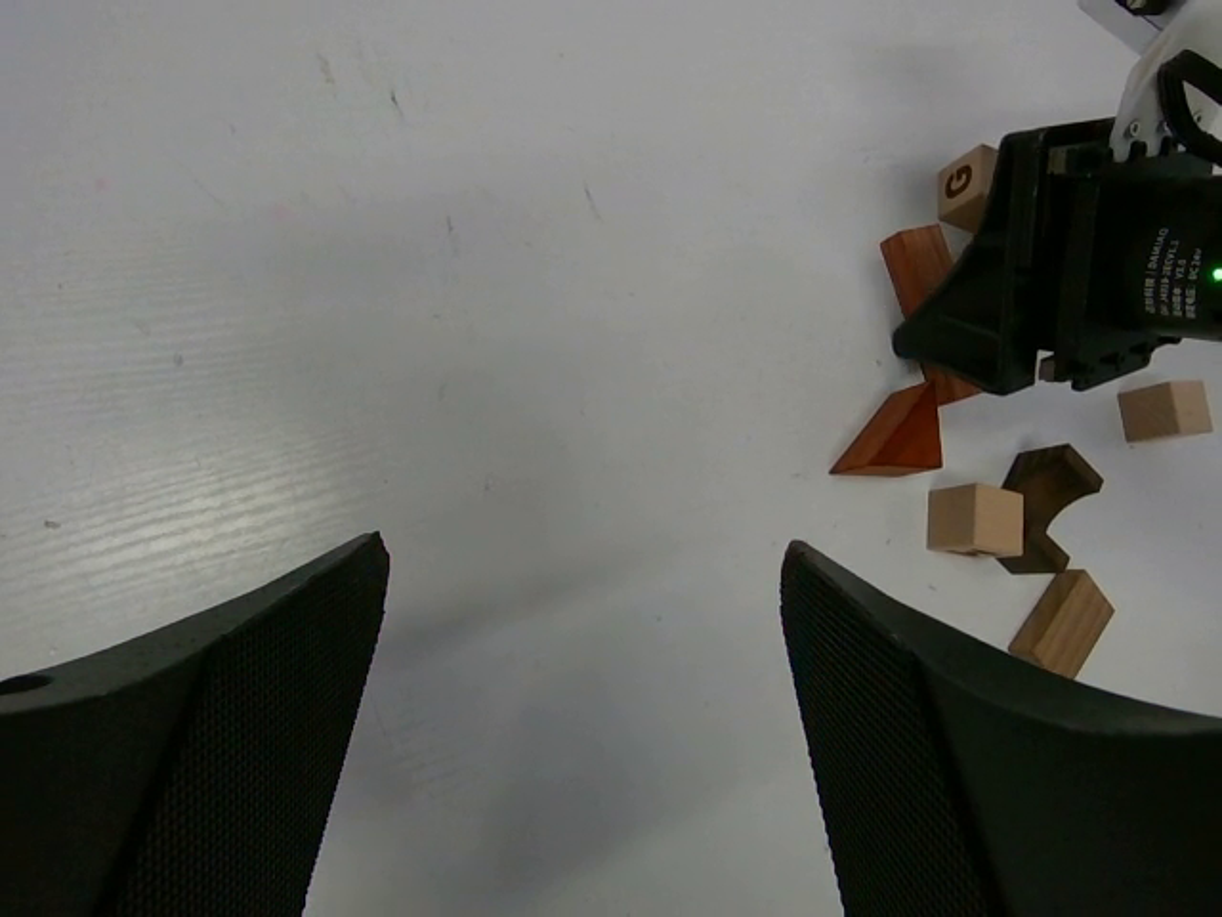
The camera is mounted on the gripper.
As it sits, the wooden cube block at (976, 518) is 3.0 centimeters tall.
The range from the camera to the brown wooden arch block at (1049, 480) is 37.5 centimeters.
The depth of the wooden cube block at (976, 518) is 33.8 centimeters.
